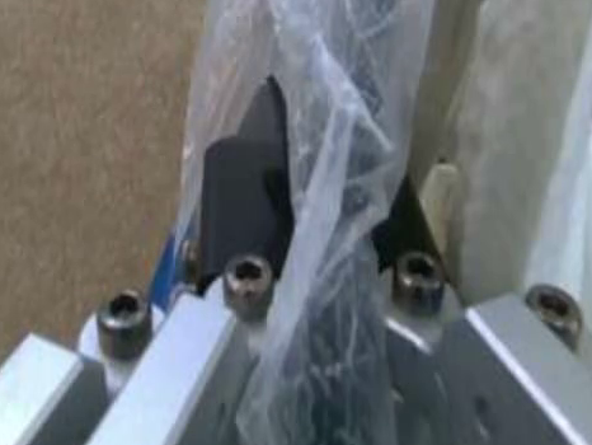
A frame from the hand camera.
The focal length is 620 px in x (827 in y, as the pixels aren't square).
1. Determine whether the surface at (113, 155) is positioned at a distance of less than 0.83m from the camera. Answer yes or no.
Yes.
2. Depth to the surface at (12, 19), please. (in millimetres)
Approximately 417mm.
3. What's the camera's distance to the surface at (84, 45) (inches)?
Approximately 16.9in.
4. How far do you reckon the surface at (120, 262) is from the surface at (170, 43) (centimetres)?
Approximately 13.6cm.
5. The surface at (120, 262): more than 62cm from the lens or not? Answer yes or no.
No.
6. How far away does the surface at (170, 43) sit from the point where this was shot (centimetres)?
Approximately 45.3cm.
